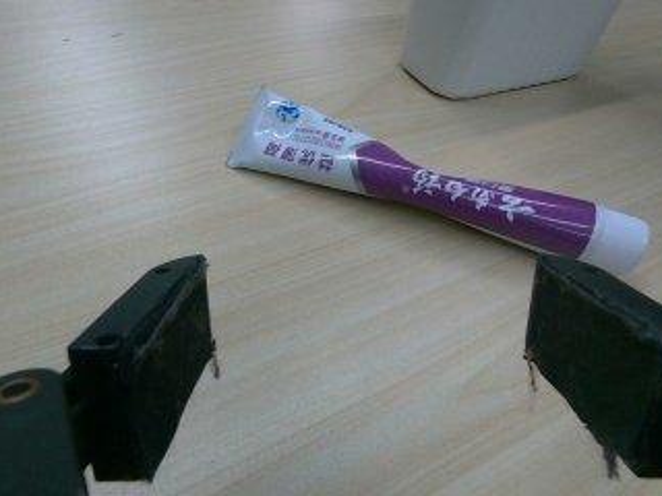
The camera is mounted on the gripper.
**How far does the camera sit from the spot at (118, 199) in centimeters? Roughly is fine.**
Close to 21 cm.

**Is the toothpaste at (435, 191) less than 30 cm away from where the picture was taken? Answer yes or no.**
Yes

**Estimate how far from the lens the spot at (265, 342) is. In centimeters, please. Roughly is fine.**
Estimated at 17 cm.

**Which is the more distant of the spot at (108, 426) and the spot at (135, 218)?**
The spot at (135, 218) is more distant.

**How far does the spot at (7, 331) lie from the point of view of this shot in centimeters? Roughly is fine.**
Around 16 cm.

**Using depth, how far is the spot at (265, 342) from the toothpaste at (435, 191) in centimeters? Roughly is fine.**
Looks like 10 cm.

